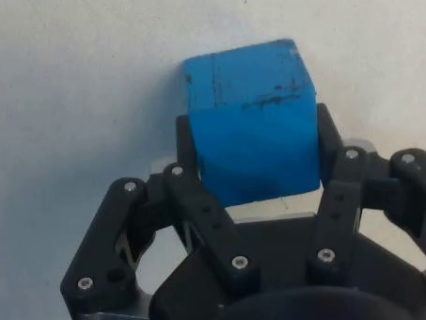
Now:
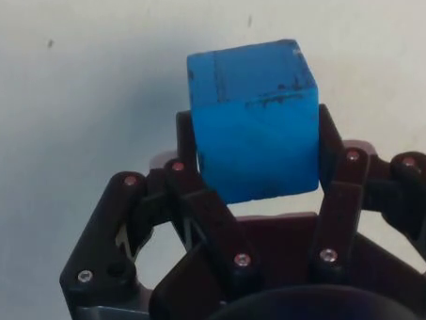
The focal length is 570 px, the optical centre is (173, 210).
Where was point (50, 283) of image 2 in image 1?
[66, 138]
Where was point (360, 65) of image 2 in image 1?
out of view
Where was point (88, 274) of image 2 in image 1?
moved
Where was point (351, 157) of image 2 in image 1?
moved
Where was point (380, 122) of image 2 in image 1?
out of view
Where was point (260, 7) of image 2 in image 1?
out of view
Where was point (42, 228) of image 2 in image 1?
[62, 45]
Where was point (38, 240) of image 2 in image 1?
[53, 66]
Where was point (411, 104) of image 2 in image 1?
out of view
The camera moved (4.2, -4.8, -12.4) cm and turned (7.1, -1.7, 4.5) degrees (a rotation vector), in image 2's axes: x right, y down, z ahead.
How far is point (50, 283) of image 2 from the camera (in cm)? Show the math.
Match in image 1: (66, 138)
Lens distortion: small
Without the rotation = (66, 138) rotated by (-7.1, 1.7, -4.5) degrees = (82, 217)
Parallax in y = 217 - 283 = -66 px
Pixels from centre = 217 - 210 = 7 px
Depth = (focal length × move down - pixels from centre × move ahead) / parallax = (570 × (-4.8) - 7 × (-12.4)) / (-66) = (-2736 - (-86.8)) / (-66) = -2649.2 / (-66) = 40.1 cm
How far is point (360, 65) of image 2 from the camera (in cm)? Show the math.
Match in image 1: out of view, so can't triangulate
Estimated depth ≈ 33.7 cm
